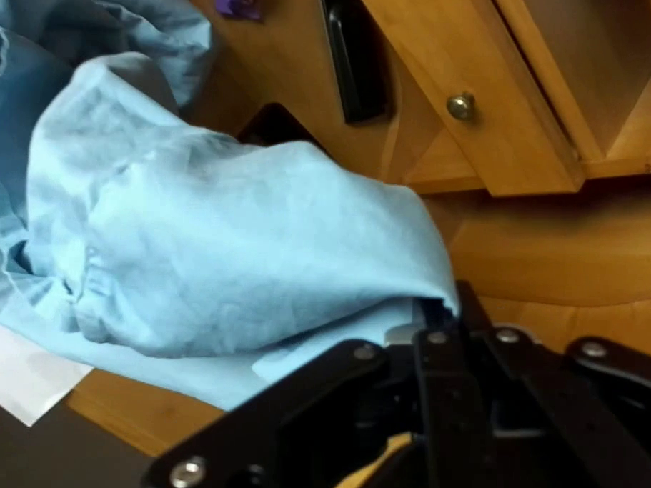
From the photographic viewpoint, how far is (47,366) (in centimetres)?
41.4

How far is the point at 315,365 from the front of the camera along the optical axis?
4.53 inches

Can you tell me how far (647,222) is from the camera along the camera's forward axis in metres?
0.456

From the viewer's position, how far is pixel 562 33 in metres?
0.360

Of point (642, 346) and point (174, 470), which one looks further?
point (642, 346)

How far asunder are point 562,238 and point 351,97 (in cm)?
25.8

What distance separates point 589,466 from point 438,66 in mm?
346

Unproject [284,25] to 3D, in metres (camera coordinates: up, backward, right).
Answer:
(0.215, -0.521, -0.040)

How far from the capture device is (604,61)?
394mm

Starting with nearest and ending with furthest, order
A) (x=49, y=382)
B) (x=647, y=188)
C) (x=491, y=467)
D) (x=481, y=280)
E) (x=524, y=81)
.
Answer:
1. (x=491, y=467)
2. (x=524, y=81)
3. (x=49, y=382)
4. (x=647, y=188)
5. (x=481, y=280)

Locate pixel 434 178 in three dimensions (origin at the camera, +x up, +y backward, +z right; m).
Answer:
(0.069, -0.552, 0.116)

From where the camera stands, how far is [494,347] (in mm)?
122

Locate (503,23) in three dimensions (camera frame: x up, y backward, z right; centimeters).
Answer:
(14.9, -35.1, 12.1)

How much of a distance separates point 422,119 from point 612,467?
0.560m

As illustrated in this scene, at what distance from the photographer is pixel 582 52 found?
376 mm

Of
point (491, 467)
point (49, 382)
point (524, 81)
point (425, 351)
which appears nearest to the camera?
point (491, 467)

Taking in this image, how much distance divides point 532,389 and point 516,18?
31.7 centimetres

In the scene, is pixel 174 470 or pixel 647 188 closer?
pixel 174 470

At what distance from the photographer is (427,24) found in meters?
0.361

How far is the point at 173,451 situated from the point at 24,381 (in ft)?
1.240

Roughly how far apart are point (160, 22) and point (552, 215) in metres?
0.412

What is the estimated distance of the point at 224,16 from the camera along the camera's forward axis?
0.488m

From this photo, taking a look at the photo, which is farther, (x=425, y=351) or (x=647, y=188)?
(x=647, y=188)
